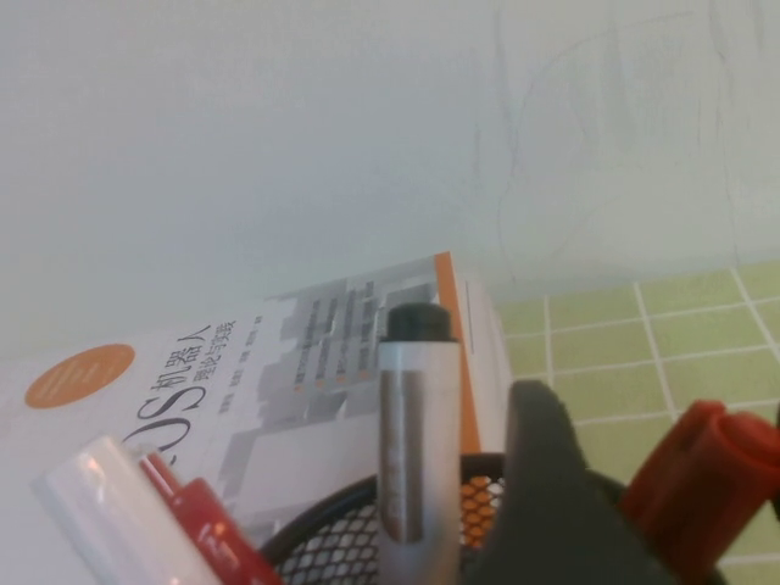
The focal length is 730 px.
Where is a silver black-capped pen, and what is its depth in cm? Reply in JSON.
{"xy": [418, 413], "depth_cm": 14.7}
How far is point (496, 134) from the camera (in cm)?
40.2
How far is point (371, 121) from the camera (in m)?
0.41
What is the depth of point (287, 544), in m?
0.16
